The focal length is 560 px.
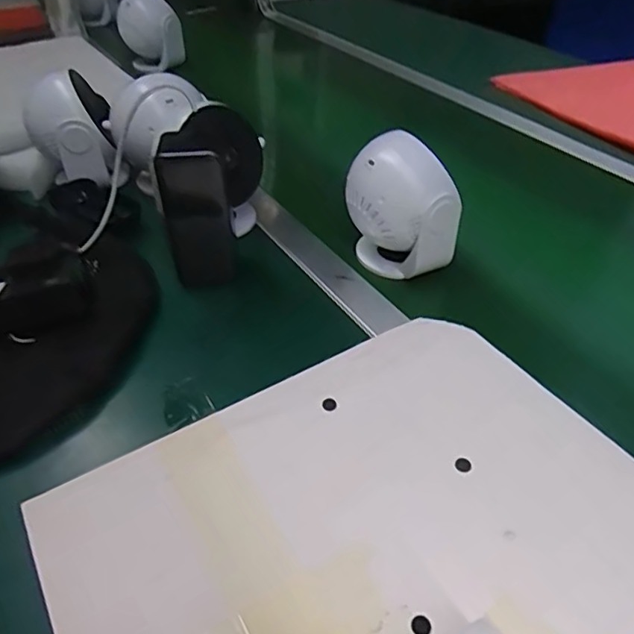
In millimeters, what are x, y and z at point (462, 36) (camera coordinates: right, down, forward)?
(362, -694, 1381)

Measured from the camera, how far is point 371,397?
1.333ft

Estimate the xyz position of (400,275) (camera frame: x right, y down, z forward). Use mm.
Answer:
(79, -39, 530)

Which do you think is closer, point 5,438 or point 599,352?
point 5,438

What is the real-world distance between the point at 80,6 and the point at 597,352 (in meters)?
1.271

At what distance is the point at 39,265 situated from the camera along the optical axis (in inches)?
18.07

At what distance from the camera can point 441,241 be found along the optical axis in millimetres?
499

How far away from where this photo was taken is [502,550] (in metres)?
0.322

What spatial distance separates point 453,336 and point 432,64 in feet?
3.817

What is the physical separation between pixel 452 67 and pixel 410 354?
118.1 centimetres

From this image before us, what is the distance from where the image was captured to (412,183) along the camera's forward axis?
0.474 meters

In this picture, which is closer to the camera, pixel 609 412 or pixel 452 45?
pixel 609 412

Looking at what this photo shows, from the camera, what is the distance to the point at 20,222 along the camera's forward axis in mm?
568

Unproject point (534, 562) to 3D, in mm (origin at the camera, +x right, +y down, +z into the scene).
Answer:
(124, 140, 316)

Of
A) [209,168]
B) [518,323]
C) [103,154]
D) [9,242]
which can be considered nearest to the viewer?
[209,168]

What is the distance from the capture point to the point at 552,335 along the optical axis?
3.758 ft

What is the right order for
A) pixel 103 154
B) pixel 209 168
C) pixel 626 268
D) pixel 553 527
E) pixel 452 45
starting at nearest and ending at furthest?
pixel 553 527 → pixel 209 168 → pixel 103 154 → pixel 626 268 → pixel 452 45

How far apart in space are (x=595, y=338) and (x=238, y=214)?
0.834 m

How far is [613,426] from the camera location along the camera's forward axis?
3.594 feet

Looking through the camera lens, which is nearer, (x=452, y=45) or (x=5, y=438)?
(x=5, y=438)

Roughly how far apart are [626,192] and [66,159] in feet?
3.132

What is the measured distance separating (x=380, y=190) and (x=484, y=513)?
10.81 inches

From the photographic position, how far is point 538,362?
3.798 feet
